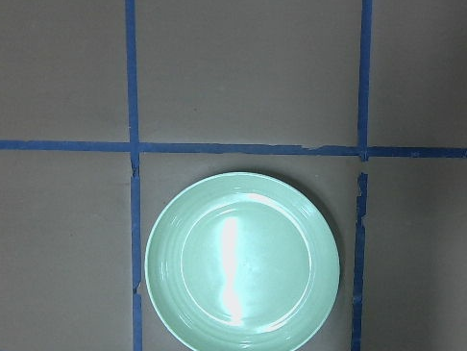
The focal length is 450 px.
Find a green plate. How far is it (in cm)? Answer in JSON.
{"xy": [243, 266], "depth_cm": 48.6}
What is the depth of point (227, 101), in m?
0.47
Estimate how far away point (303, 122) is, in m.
0.47
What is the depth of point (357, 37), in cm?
45.2
